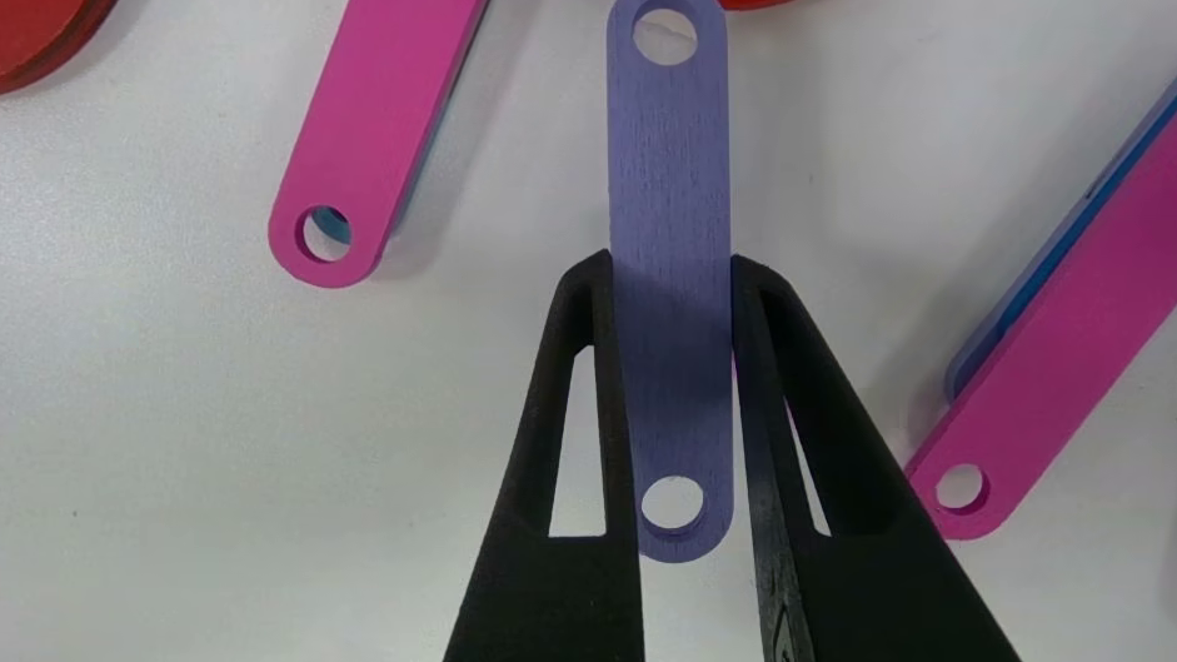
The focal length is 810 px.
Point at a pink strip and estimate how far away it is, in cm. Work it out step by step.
Pixel: (393, 79)
Opposite edges: (336, 39), (454, 87)
Span in pixels = √((454 − 336)² + (87 − 39)²) = 127 px
Physical span ≈ 2.1 cm
Depth = focal length × physical span ÷ span in pixels = 810 × 2.1 ÷ 127 = 13.4 cm
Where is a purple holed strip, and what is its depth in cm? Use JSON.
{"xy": [671, 180], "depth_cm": 11.8}
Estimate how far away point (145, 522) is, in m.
0.156
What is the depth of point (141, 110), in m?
0.146
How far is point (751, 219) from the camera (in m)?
0.150
